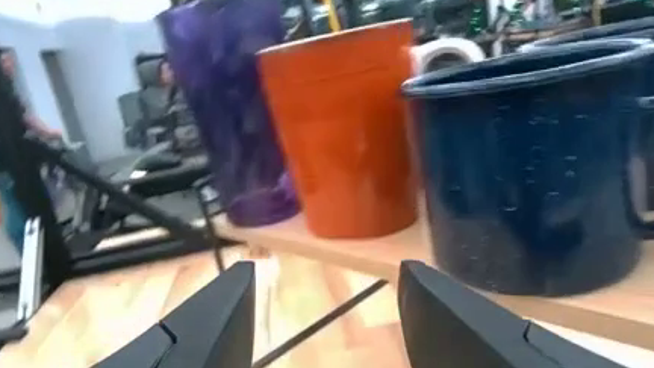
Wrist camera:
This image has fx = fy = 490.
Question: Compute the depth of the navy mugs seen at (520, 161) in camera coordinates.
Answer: 0.191 meters

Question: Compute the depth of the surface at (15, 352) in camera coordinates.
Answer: 0.557 meters

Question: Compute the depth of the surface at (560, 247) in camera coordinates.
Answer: 0.200 meters

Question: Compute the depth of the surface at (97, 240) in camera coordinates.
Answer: 0.823 meters

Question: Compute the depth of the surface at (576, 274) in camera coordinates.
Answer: 0.203 meters

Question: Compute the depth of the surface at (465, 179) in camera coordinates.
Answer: 0.203 meters

